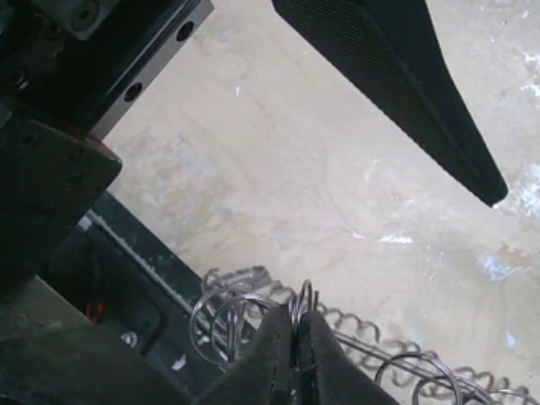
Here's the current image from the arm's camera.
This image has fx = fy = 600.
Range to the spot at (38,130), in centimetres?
~12.5 cm
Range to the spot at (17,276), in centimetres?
~15.2 cm
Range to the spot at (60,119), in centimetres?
~15.0 cm
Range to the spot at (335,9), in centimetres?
~12.3 cm
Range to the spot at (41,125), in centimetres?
~12.6 cm
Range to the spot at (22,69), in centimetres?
~13.1 cm
